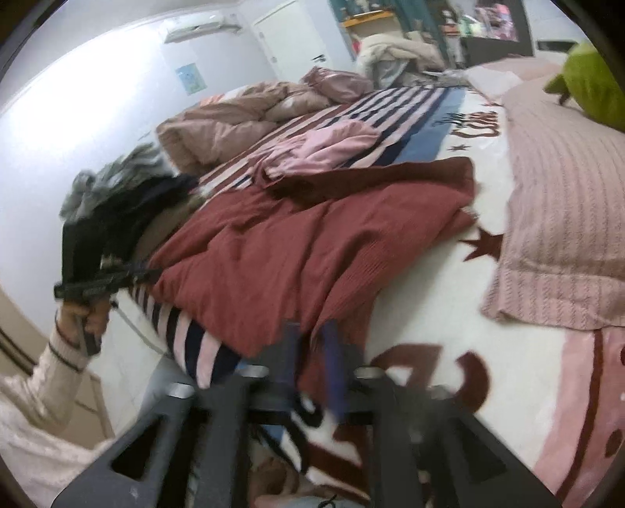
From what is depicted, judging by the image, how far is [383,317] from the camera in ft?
0.539

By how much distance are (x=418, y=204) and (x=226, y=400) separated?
196 millimetres

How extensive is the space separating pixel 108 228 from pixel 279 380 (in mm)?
422

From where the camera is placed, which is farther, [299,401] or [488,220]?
[488,220]

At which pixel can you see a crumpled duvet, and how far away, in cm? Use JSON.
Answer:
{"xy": [231, 125], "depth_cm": 80.8}

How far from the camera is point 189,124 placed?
667mm

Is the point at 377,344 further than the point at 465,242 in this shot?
No

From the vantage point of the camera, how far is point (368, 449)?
0.107 metres

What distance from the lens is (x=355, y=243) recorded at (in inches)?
6.55

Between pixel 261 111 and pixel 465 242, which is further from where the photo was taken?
pixel 261 111

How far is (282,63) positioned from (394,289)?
3825 mm

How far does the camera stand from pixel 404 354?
138 mm

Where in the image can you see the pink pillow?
(566, 219)

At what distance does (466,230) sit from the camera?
0.604 ft

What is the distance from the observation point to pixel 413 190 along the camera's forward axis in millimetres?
204

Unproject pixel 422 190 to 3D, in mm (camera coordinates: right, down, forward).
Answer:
(108, -70, 200)

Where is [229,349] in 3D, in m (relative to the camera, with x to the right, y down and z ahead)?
(-0.070, 0.074, 0.197)

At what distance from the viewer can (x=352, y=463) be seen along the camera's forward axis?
0.107 metres

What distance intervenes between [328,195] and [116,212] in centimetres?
37.1
